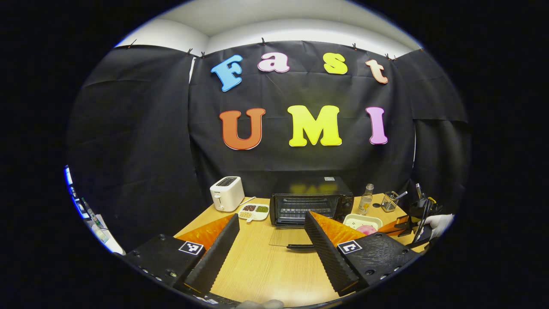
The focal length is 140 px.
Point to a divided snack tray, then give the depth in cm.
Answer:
(254,210), 61.8 cm

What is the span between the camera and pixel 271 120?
814mm

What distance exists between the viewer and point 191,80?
736 mm

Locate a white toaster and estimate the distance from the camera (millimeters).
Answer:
(226, 193), 600 millimeters

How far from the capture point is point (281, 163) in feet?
2.713

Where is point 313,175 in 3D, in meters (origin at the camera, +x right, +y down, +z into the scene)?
(0.247, 0.127, 0.809)

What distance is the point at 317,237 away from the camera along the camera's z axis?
0.321 ft

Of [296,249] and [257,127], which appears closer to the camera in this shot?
[296,249]

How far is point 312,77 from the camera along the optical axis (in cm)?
73.3

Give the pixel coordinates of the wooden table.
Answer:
(266, 266)

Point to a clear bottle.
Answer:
[366,200]

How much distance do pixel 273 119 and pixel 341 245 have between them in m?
0.820

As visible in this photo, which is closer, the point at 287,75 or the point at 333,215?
the point at 333,215

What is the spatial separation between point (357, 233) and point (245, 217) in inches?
22.68

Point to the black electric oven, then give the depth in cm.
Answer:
(309, 205), 59.9 cm

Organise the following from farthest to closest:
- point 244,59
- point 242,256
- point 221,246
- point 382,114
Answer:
1. point 244,59
2. point 382,114
3. point 242,256
4. point 221,246

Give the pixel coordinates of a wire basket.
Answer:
(390,200)

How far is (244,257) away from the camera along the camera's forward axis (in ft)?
1.108

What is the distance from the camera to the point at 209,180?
907mm

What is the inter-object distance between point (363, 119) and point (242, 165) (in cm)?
86.3

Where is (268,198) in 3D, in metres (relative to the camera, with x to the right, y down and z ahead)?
(-0.026, 0.275, 0.769)

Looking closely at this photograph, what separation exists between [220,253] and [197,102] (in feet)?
3.246

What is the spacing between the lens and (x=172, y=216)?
2.028 feet
